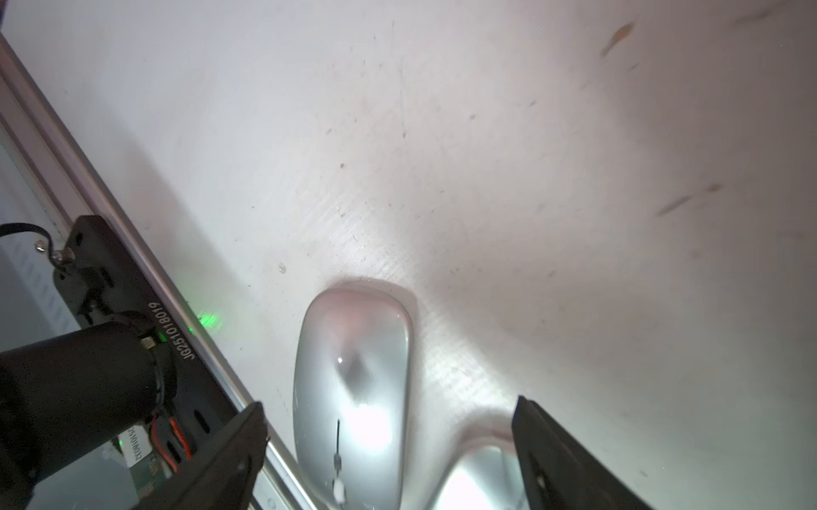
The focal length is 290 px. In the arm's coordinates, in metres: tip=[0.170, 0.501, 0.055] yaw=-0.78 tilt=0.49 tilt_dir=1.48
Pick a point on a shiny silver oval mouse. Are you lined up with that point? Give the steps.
Shiny silver oval mouse: pixel (350, 399)
Spot straight below the gripper: (423, 365)
Error right in the image ≈ -0.032 m
Error up in the image ≈ -0.015 m
Image right, in the arm's axes = (cos(yaw), sin(yaw)) = (cos(-0.78), sin(-0.78)) = (0.711, -0.703)
Image up, in the arm's axes = (-sin(yaw), cos(yaw)) = (0.703, 0.711)
Move = error right × image right + error up × image up = -0.032 × (0.711, -0.703) + (-0.015) × (0.703, 0.711) = (-0.033, 0.012) m
New position = tip + move = (0.170, 0.501) + (-0.033, 0.012) = (0.137, 0.513) m
Length of the move = √((-0.033)² + 0.012²) = 0.035 m
Lined up (within 0.02 m)? 0.035 ≥ 0.02, so no
